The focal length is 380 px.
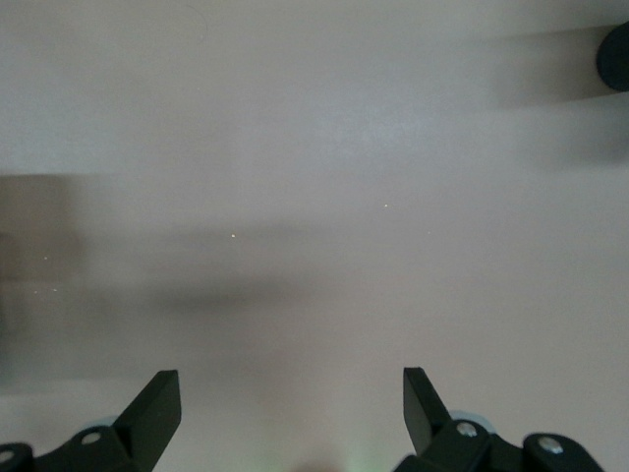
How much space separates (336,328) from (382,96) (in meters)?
0.373

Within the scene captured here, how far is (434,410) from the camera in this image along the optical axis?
117 mm

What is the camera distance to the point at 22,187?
596mm

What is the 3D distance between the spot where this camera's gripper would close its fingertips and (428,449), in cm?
7.3

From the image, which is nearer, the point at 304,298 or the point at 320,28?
the point at 320,28

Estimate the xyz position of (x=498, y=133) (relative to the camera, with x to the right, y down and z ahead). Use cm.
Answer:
(27.5, -15.8, 57.3)

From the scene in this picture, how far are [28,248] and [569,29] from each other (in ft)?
2.939

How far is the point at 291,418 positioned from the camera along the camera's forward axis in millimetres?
662

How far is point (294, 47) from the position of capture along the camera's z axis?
555 millimetres

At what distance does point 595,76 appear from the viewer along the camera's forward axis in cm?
55.5

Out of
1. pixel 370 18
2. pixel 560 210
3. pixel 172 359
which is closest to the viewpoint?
pixel 370 18

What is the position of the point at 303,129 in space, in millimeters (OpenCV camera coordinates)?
(-21, -164, 576)

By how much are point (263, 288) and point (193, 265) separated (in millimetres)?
120

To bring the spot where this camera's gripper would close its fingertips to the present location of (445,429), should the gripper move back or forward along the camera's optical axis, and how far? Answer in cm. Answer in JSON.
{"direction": "back", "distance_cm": 5.5}

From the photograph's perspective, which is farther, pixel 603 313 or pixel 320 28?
pixel 603 313

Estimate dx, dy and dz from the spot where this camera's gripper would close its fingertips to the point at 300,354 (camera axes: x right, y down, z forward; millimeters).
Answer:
(-17, 137, 477)

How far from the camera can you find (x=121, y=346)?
642 mm

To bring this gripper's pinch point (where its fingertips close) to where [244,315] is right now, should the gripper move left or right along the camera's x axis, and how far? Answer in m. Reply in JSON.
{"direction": "left", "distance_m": 0.110}

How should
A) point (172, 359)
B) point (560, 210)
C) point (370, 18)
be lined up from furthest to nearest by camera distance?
point (172, 359) → point (560, 210) → point (370, 18)

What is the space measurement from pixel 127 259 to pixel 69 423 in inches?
12.91

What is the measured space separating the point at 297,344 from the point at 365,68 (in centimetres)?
44.8

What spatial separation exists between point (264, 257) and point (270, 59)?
29.9 cm

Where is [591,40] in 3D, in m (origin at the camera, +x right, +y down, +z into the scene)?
(0.397, -0.285, 0.547)

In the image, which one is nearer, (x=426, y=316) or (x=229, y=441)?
(x=426, y=316)

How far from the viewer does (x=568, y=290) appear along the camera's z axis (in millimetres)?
614

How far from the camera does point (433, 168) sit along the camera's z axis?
1.914 feet

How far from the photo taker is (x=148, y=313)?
631 mm
